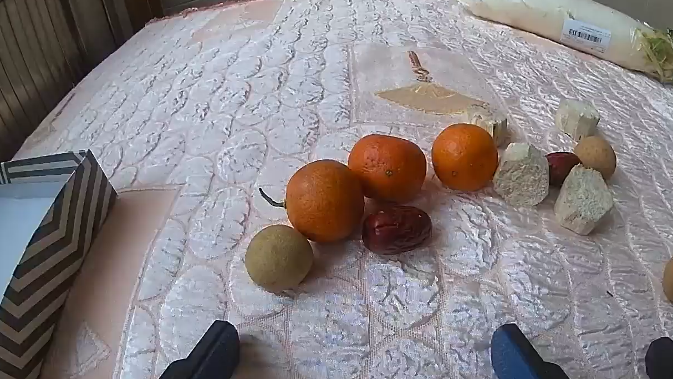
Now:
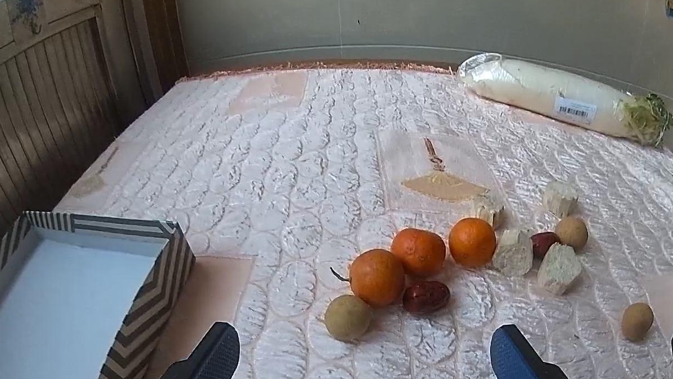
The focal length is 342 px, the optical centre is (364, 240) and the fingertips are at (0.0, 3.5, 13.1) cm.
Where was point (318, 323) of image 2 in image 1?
[243, 267]
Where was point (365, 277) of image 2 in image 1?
[300, 197]
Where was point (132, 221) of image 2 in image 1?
[51, 158]
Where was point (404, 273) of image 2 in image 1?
[363, 194]
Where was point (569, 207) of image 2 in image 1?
[589, 128]
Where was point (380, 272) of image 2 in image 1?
[322, 189]
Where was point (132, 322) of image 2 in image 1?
[25, 274]
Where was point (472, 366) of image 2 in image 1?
[463, 334]
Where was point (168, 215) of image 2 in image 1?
[102, 150]
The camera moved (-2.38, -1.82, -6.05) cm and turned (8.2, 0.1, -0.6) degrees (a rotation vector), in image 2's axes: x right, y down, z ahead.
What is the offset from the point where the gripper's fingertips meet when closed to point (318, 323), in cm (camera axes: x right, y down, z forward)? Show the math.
Match in image 1: (243, 267)
Lens distortion: small
Without the rotation = (243, 267) rotated by (-8.2, -0.1, 0.6) degrees = (239, 316)
Shift in x = 239 − 318 = -79 px
Pixels from centre = 239 − 364 = -125 px
Depth = (focal length × move right − pixels from centre × move ahead) / shift = (342 × (-2.38) − (-125) × (-6.05)) / (-79) = (-813.96 − 756.25) / (-79) = -1570.21 / (-79) = 19.9 cm
Right of the camera = (x − centre x) × depth / focal length = (318 − 364) × 19.9 / 342 = -2.7 cm
Down from the camera = (y − centre y) × depth / focal length = (323 − 240) × 19.9 / 342 = 4.8 cm
From the fingertips = (right, down, depth) − fingertips = (-2.7, 4.8, 19.9) − (0.0, 3.5, 13.1) = (-2.7, 1.3, 6.8) cm
Between the fingers? no
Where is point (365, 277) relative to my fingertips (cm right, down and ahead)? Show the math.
Match in image 1: (300, 197)
Lens distortion: small
Without the rotation = (300, 197) rotated by (-8.2, -0.1, 0.6) degrees = (300, 245)
Shift in x = 300 − 365 = -65 px
Pixels from centre = 300 − 364 = -64 px
Depth = (focal length × move right − pixels from centre × move ahead) / shift = (342 × (-2.38) − (-64) × (-6.05)) / (-65) = (-813.96 − 387.2) / (-65) = -1201.16 / (-65) = 18.5 cm
Right of the camera = (x − centre x) × depth / focal length = (365 − 364) × 18.5 / 342 = 0.1 cm
Down from the camera = (y − centre y) × depth / focal length = (277 − 240) × 18.5 / 342 = 2.0 cm
From the fingertips = (right, down, depth) − fingertips = (0.1, 2.0, 18.5) − (0.0, 3.5, 13.1) = (0.1, -1.5, 5.4) cm
Between the fingers? no
